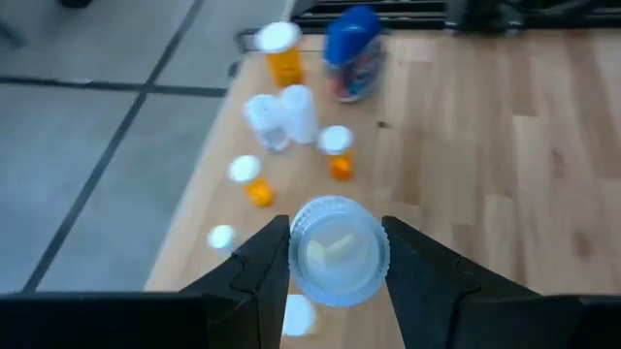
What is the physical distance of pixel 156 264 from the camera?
0.310 metres

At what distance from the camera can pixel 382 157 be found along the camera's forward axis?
49.6 cm

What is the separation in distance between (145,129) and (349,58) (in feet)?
6.100

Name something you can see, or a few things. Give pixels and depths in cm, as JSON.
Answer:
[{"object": "white bottle", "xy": [337, 251], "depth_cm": 9.2}]

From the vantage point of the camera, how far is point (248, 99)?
0.400 meters

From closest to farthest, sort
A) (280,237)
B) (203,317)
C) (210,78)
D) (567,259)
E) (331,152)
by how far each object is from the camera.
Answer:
(203,317) → (280,237) → (331,152) → (567,259) → (210,78)

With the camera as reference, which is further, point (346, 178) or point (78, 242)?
point (78, 242)

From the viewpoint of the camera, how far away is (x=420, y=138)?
0.501 meters

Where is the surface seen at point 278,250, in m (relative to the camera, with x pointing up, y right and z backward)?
(-0.018, -0.008, -0.078)

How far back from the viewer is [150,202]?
1.586 meters

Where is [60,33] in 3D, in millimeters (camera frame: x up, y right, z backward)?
(1178, -2063, -2547)

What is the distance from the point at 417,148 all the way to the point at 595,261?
258 millimetres

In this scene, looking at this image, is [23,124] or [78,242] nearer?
[78,242]

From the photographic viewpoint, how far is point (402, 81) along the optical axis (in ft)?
1.851

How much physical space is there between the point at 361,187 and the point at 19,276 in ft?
6.331

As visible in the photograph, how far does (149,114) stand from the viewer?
190.2 centimetres

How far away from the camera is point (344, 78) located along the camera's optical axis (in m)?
0.327

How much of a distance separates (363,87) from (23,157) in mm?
2400
